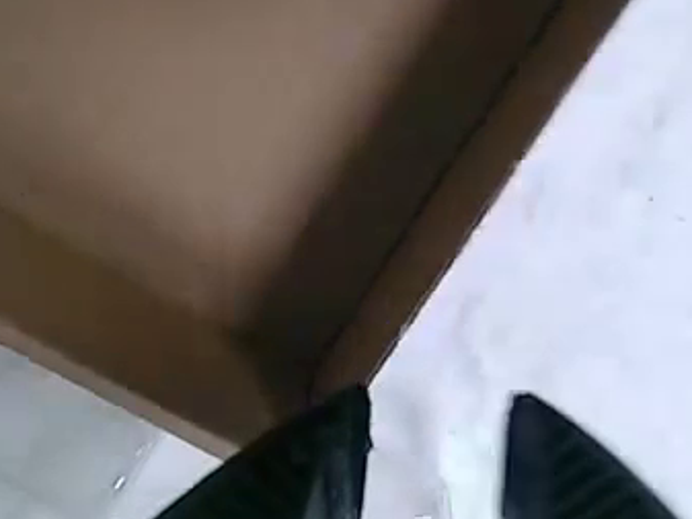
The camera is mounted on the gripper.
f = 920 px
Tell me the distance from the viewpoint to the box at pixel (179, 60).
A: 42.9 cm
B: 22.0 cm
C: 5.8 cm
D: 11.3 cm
B

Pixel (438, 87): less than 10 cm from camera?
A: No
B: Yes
A

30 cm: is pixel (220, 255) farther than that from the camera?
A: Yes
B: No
B

